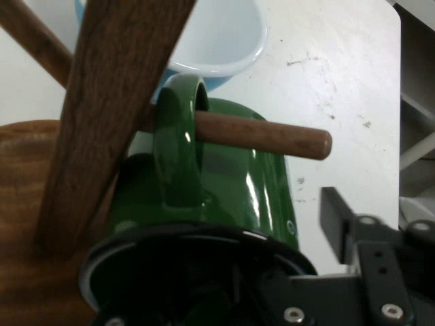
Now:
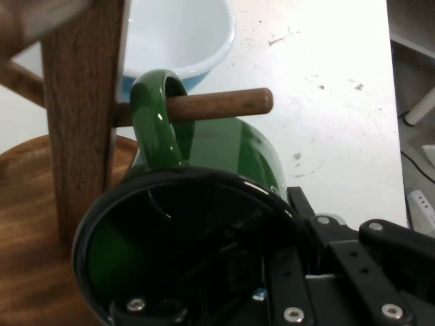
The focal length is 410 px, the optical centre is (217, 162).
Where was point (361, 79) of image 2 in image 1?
[370, 118]
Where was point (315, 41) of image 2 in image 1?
[331, 71]
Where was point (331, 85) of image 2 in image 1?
[341, 117]
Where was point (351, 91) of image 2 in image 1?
[359, 126]
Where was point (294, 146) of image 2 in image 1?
[299, 169]
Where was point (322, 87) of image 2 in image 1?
[332, 117]
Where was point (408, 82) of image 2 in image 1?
hidden
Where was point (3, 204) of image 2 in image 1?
out of view
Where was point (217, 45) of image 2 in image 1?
[246, 52]
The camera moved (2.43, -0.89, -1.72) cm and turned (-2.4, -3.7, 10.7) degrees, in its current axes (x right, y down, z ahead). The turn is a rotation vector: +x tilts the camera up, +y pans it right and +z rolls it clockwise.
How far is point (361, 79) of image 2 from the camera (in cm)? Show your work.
In image 1: (370, 118)
Lens distortion: small
With the camera's turn undone = (370, 118) rotated by (2.4, 3.7, -10.7) degrees = (389, 68)
Parallax in x = 389 - 361 = 28 px
Pixels from centre = 389 - 217 = 172 px
Depth = (focal length * move right - pixels from centre * move ahead) / parallax = (410 * 2.43 - 172 * (-1.72)) / 28 = (996.3 - (-295.84)) / 28 = 1292.14 / 28 = 46.1 cm
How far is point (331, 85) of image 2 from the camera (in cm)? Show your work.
In image 1: (341, 117)
Lens distortion: small
With the camera's turn undone = (341, 117) rotated by (2.4, 3.7, -10.7) degrees = (359, 73)
Parallax in x = 359 - 331 = 28 px
Pixels from centre = 359 - 217 = 142 px
Depth = (focal length * move right - pixels from centre * move ahead) / parallax = (410 * 2.43 - 142 * (-1.72)) / 28 = (996.3 - (-244.24)) / 28 = 1240.54 / 28 = 44.3 cm
